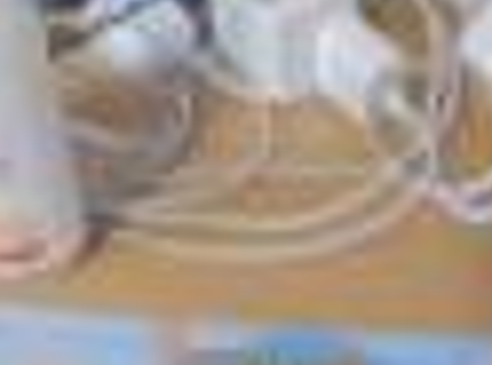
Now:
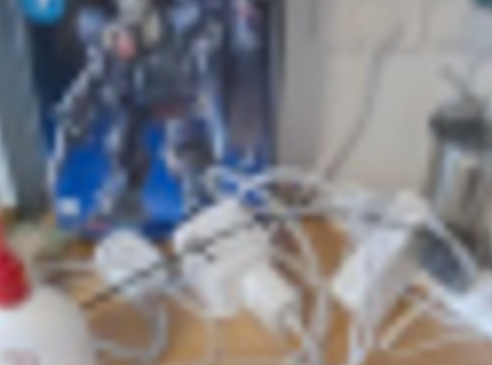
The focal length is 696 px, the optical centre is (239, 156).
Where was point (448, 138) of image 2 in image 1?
out of view
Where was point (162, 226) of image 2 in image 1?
out of view
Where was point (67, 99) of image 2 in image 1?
out of view
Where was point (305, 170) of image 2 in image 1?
out of view
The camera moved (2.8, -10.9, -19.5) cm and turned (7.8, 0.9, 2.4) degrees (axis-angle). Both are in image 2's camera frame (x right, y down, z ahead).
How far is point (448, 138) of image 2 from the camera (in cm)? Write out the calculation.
In image 1: out of view, so can't triangulate
Estimated depth ≈ 52.8 cm
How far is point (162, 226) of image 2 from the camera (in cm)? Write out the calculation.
In image 1: out of view, so can't triangulate
Estimated depth ≈ 59.4 cm
